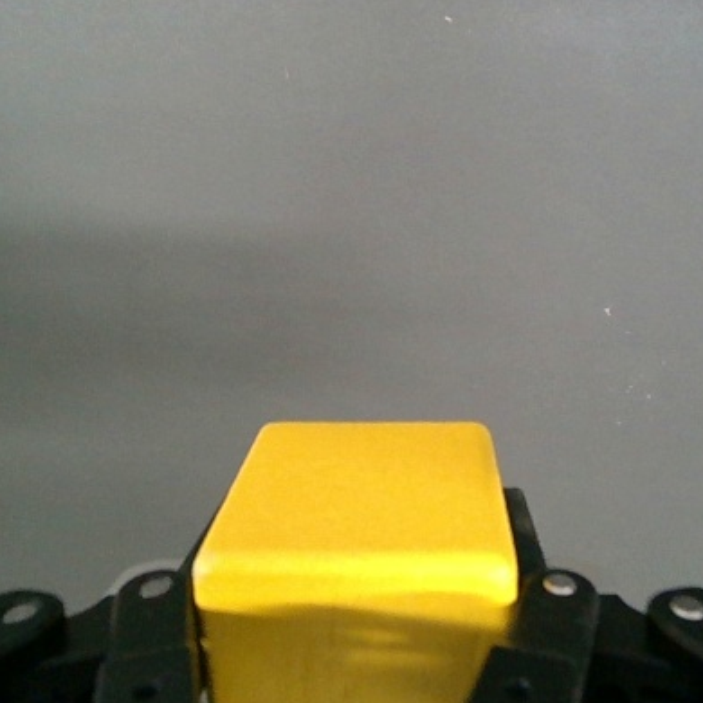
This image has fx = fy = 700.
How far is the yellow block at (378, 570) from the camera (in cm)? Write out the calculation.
Actual size ≈ 4.9 cm
Endpoints: (193, 570), (516, 570)
Size in pixels = 516 − 193 = 323 px
Distance = focal length × actual size ÷ size in pixels = 700 × 4.9 ÷ 323 = 10.6 cm
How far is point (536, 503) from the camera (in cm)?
62.0
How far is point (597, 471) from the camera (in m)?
0.607
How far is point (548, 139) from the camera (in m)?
0.526
